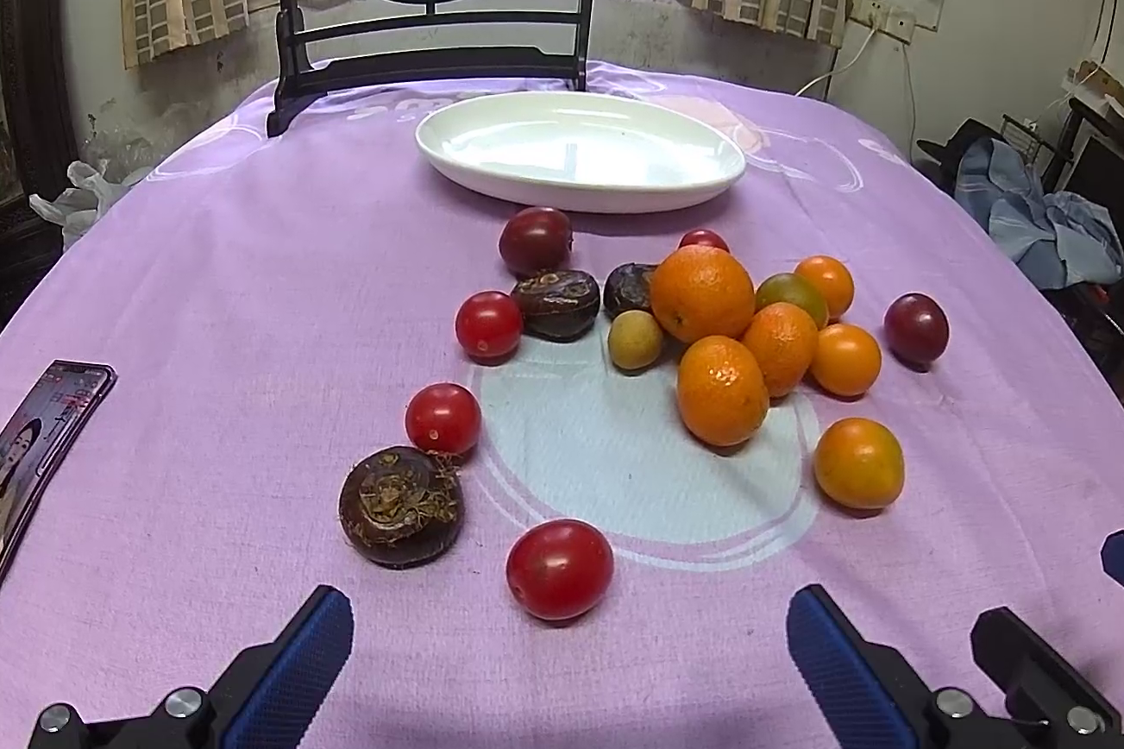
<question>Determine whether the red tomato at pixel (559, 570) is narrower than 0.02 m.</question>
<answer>no</answer>
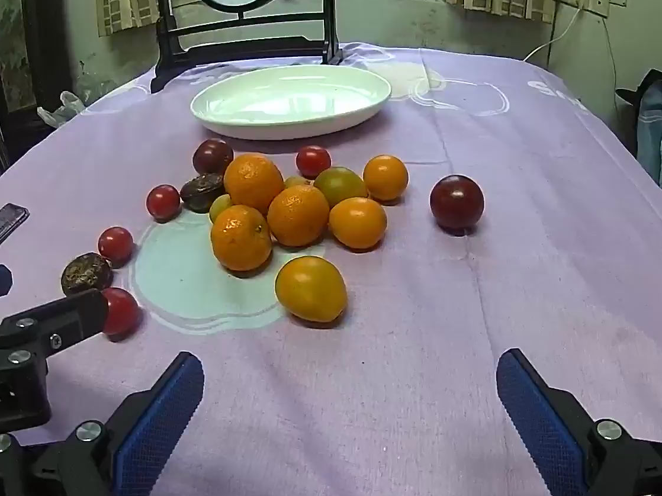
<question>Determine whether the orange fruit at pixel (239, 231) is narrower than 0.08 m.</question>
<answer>yes</answer>
